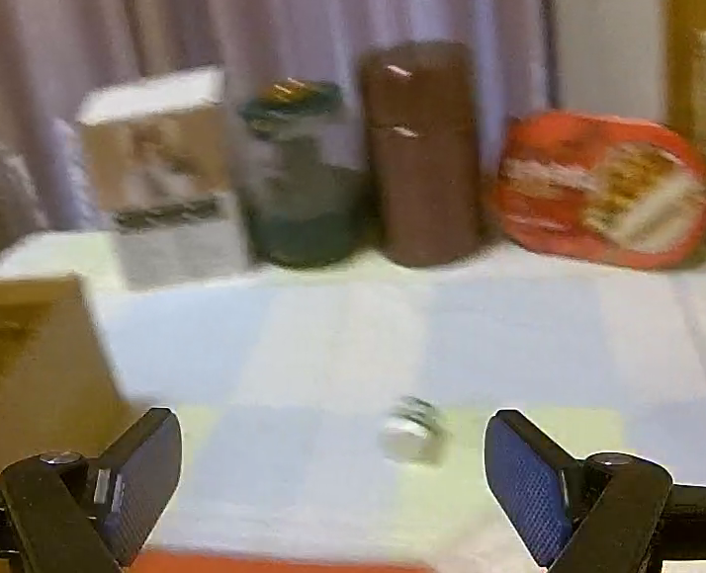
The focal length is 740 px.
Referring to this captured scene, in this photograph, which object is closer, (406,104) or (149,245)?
(406,104)

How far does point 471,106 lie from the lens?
0.640 m

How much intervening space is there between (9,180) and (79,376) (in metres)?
1.540

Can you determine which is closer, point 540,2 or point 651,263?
point 651,263

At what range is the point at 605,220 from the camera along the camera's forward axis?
0.636 meters

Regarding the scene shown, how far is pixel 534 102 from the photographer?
1.534 m

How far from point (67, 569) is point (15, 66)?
6.067 ft

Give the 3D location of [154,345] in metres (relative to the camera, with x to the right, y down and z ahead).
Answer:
(-0.177, 0.054, 0.647)

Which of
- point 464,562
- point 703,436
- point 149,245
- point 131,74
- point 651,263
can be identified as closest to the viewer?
point 464,562

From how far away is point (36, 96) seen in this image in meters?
1.673

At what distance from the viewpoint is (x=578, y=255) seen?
0.660m

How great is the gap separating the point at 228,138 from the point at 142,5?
3.115 ft

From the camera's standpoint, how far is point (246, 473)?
1.633 ft

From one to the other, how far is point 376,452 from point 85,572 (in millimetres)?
440

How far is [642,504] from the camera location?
82mm

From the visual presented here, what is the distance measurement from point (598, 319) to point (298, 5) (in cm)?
114.4

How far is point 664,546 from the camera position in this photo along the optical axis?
83 millimetres

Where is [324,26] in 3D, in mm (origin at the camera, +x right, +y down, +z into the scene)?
(-58, -548, 1495)

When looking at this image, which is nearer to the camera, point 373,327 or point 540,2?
point 373,327

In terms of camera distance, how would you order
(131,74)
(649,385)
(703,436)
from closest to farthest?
(703,436)
(649,385)
(131,74)

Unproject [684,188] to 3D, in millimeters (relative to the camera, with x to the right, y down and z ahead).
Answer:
(285, -81, 587)

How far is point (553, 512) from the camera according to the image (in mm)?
97

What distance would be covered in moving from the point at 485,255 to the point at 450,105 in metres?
0.153
